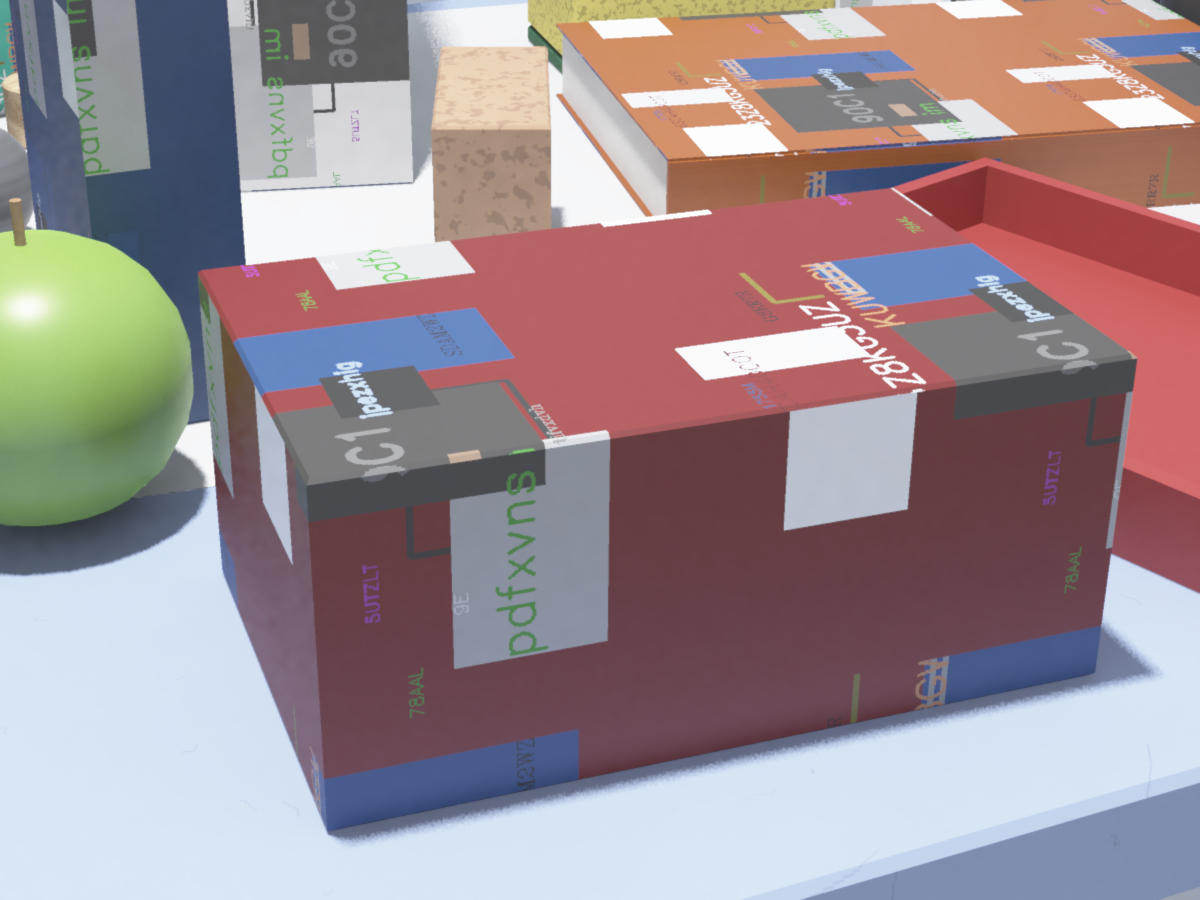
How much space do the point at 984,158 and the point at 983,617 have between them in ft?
0.892

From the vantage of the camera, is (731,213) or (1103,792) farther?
(731,213)

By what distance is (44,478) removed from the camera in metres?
0.444

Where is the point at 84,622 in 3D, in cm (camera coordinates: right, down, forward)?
(-10.7, 3.6, 43.6)

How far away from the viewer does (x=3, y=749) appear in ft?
1.295

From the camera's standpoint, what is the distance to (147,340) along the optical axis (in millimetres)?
451

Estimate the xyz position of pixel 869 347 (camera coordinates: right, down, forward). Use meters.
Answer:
(0.050, -0.019, 0.391)

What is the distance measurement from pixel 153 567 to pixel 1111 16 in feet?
1.527

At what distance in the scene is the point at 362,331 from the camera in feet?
1.298

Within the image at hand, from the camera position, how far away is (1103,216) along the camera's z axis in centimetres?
61.0

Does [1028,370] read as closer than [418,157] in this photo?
Yes

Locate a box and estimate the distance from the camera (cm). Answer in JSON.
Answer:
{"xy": [491, 142], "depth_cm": 55.9}

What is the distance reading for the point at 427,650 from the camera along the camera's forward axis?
36.3 centimetres

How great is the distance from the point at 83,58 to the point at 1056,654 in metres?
0.250

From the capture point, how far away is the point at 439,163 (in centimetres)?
56.1

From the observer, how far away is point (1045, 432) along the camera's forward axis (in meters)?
0.390

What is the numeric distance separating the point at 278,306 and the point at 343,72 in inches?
10.69

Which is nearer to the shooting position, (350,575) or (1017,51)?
(350,575)
